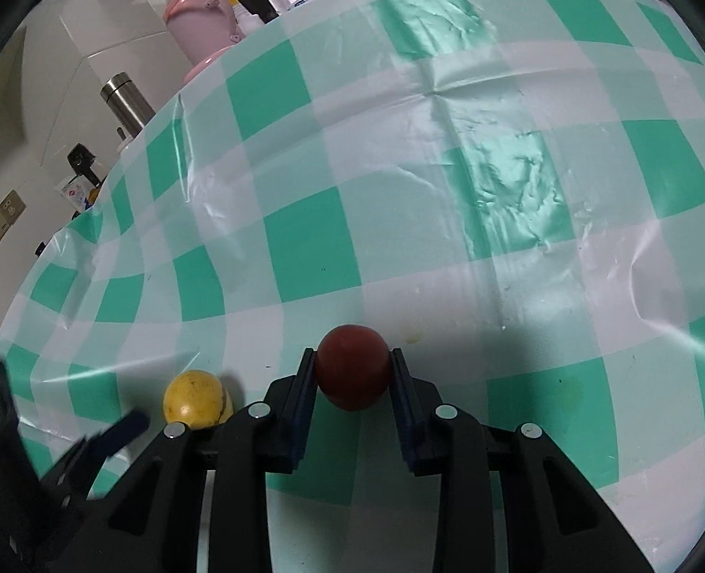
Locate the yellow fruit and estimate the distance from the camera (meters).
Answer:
[197,399], 0.124 meters

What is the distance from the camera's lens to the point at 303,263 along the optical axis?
16.3 centimetres

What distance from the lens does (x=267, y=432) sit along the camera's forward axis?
7.2cm

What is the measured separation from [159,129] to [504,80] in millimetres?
257

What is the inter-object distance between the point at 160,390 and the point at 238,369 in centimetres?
9.1

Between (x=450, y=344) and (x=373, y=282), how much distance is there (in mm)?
52

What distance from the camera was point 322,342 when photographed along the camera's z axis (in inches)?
4.50

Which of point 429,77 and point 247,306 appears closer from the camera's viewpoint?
point 429,77

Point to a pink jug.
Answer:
(199, 29)

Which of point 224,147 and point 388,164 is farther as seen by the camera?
point 224,147

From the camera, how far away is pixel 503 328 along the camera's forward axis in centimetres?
11.2

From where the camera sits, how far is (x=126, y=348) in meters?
0.18

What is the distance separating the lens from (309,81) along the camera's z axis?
0.434 feet

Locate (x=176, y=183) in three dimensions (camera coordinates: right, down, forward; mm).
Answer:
(-141, -82, 182)

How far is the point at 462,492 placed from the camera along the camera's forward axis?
0.152ft

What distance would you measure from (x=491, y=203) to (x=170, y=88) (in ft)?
2.23

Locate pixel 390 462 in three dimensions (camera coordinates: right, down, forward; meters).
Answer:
(0.016, 0.073, 0.101)

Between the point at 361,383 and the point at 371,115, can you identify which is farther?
the point at 371,115

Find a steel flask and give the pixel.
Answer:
[123, 102]

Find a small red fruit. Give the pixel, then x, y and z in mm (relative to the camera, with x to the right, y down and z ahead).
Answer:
(353, 367), at (0, 30, 103)

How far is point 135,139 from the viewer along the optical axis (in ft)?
0.61
